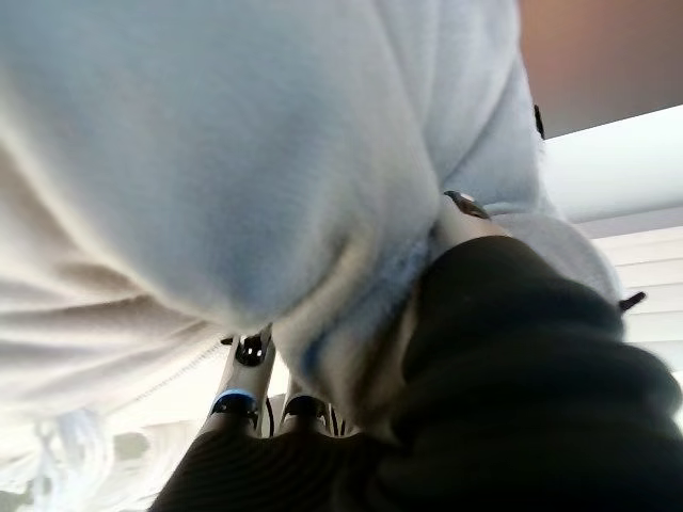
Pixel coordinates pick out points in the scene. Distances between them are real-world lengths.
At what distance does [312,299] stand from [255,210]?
0.024 m

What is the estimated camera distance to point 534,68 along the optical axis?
0.609 metres

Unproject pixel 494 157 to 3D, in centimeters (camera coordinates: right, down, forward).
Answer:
(4.9, -3.2, 9.9)

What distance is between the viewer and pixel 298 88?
68 mm

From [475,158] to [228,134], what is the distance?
0.072 metres

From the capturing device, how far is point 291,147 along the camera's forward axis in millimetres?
70

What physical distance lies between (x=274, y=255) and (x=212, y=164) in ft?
0.074

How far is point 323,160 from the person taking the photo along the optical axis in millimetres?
71

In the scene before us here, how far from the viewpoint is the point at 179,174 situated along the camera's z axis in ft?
0.217

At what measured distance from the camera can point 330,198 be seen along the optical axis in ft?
0.234

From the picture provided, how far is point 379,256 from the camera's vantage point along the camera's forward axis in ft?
0.244

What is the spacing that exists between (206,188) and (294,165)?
0.74 inches

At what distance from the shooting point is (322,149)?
7.1 cm

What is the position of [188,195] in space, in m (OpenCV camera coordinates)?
(-0.030, -0.013, 0.067)

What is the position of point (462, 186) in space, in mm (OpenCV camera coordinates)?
(39, -23, 99)

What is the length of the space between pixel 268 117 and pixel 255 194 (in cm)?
1.6

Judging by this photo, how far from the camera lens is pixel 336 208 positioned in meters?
0.072
